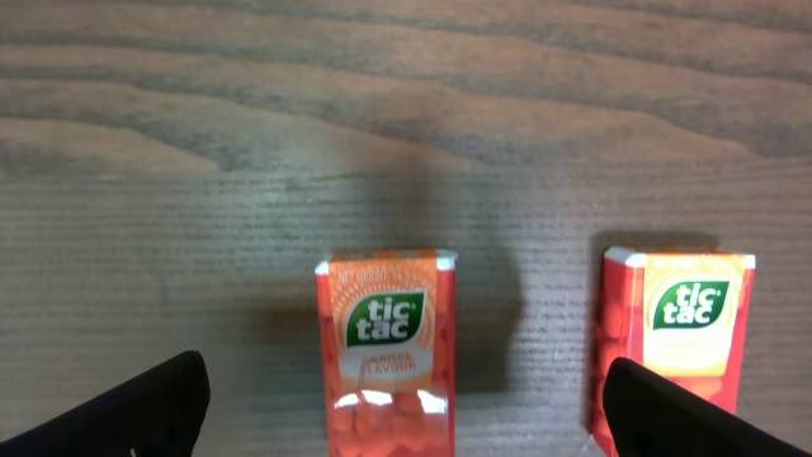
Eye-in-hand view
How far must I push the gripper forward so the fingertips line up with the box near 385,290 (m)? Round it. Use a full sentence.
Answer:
For the fingertips to be even with the box near 385,290, the arm must advance 0.02 meters.
